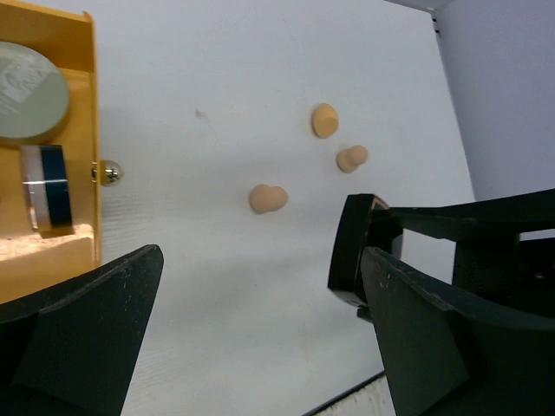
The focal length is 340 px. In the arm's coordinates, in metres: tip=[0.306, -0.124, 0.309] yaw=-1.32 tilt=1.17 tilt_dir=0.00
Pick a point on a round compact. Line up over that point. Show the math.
Round compact: at (33, 86)
Going straight down, the gripper lands at: (144, 274)
Offset right in the image ≈ -0.116 m
Offset up in the image ≈ 0.135 m
Image right, in the arm's axes = (cos(yaw), sin(yaw)) = (cos(-1.32), sin(-1.32)) = (0.248, -0.969)
Image up, in the arm's axes = (-sin(yaw), cos(yaw)) = (0.969, 0.248)
Move = offset right × image right + offset up × image up = -0.116 × (0.248, -0.969) + 0.135 × (0.969, 0.248) = (0.102, 0.146) m
Goal = tip + move = (0.306, -0.124) + (0.102, 0.146) = (0.408, 0.022) m
Length of the move = √(0.102² + 0.146²) = 0.178 m
Already lined up (within 0.02 m)? 0.178 ≥ 0.02, so no
